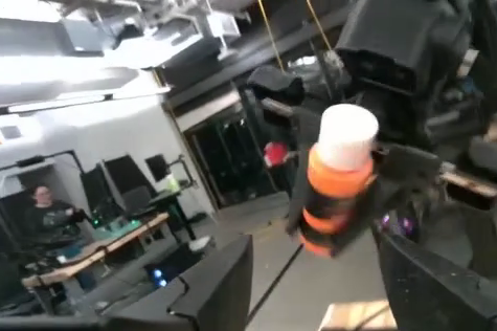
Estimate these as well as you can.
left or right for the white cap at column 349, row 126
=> Right.
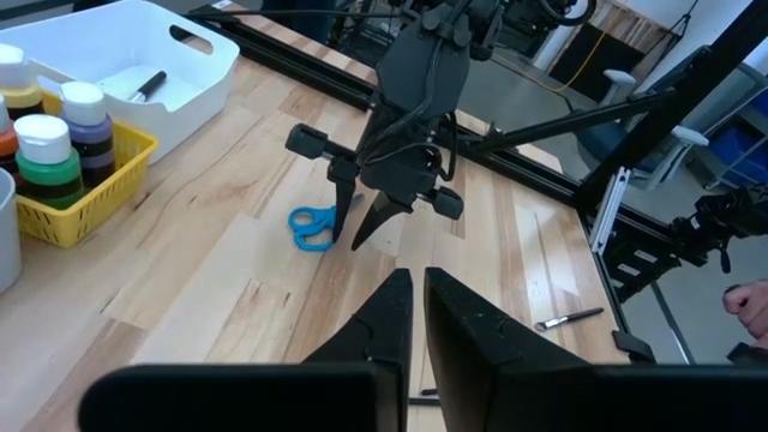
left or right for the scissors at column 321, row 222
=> Left.
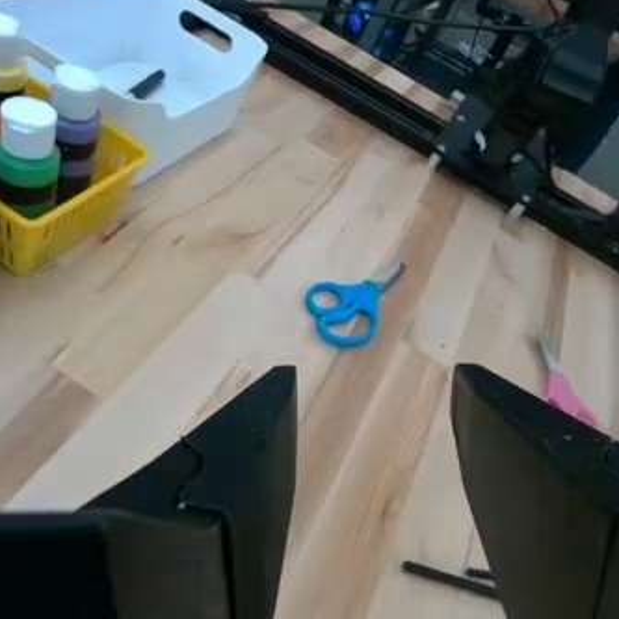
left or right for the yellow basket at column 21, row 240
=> Left.
